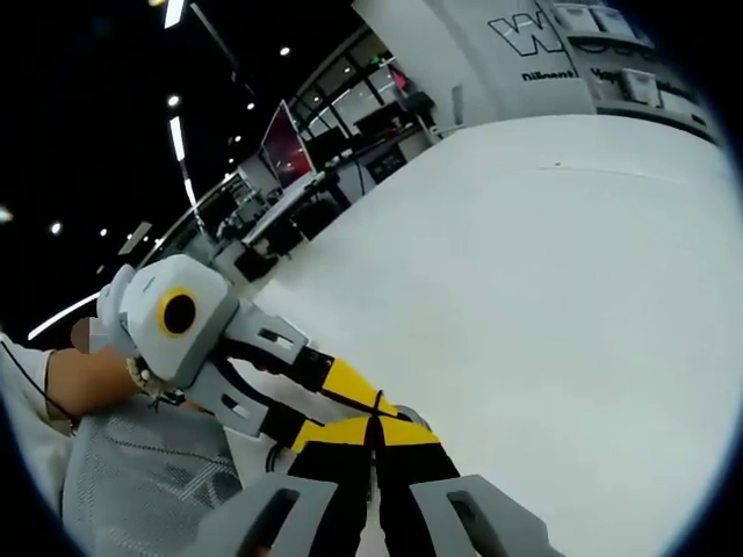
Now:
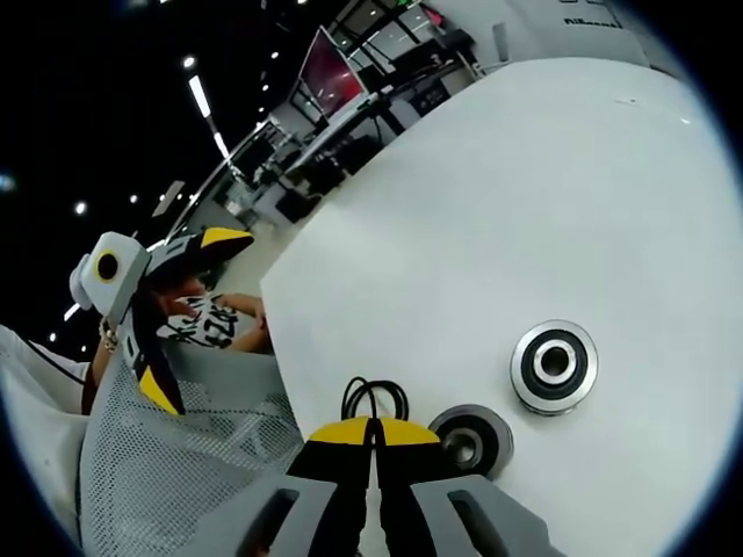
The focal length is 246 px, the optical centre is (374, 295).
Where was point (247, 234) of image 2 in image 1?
moved
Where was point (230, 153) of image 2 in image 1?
[197, 202]
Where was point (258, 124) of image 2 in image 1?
[226, 175]
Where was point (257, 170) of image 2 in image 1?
[220, 223]
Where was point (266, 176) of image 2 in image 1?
[228, 231]
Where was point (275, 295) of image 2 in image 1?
hidden
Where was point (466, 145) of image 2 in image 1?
[386, 234]
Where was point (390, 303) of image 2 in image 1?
hidden
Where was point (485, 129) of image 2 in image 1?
[407, 216]
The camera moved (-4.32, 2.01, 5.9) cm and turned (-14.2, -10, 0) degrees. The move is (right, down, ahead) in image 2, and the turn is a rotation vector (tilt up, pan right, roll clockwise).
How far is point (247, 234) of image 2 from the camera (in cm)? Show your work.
Same point in image 1: it moved, so can't triangulate
Estimated depth ~ 16.7 cm
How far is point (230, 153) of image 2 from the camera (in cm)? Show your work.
Same point in image 1: (197, 202)
Lens distortion: too large to triangulate
Estimated depth ~ 402.2 cm
